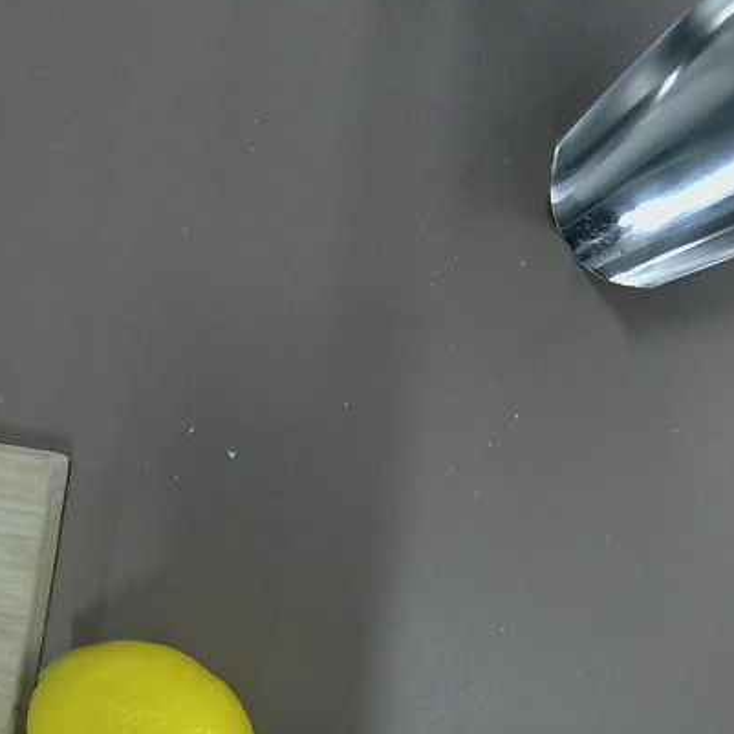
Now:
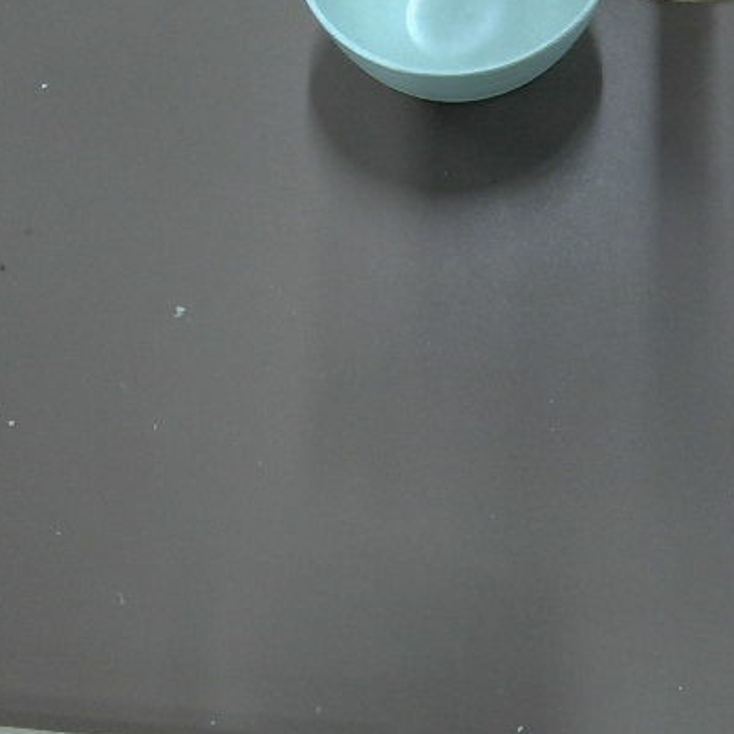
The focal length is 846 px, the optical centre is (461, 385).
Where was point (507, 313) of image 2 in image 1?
[219, 24]
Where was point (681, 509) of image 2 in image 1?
[369, 238]
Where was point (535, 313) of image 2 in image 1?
[247, 27]
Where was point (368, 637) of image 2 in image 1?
[53, 337]
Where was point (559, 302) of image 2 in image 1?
[273, 17]
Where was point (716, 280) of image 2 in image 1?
[435, 9]
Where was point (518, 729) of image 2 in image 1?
[189, 431]
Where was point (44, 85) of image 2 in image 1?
out of view
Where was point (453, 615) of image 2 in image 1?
[136, 322]
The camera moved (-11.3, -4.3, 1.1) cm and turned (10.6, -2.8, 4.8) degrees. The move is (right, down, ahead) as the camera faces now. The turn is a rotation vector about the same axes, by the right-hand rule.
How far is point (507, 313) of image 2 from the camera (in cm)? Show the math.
In image 1: (219, 24)
Lens distortion: small
With the camera's turn undone = (219, 24) rotated by (-10.6, 2.8, -4.8) degrees = (254, 218)
Shift in x = 254 - 507 = -253 px
Pixels from centre = 254 - 461 = -207 px
Depth = (focal length × move right - pixels from centre × move ahead) / shift = (846 × (-11.3) - (-207) × 1.1) / (-253) = (-9559.8 - (-227.7)) / (-253) = -9332.1 / (-253) = 36.9 cm
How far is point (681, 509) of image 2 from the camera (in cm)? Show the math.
In image 1: (369, 238)
Lens distortion: small
With the camera's turn undone = (369, 238) rotated by (-10.6, 2.8, -4.8) degrees = (406, 402)
Shift in x = 406 - 681 = -275 px
Pixels from centre = 406 - 461 = -55 px
Depth = (focal length × move right - pixels from centre × move ahead) / shift = (846 × (-11.3) - (-55) × 1.1) / (-275) = (-9559.8 - (-60.5)) / (-275) = -9499.3 / (-275) = 34.5 cm
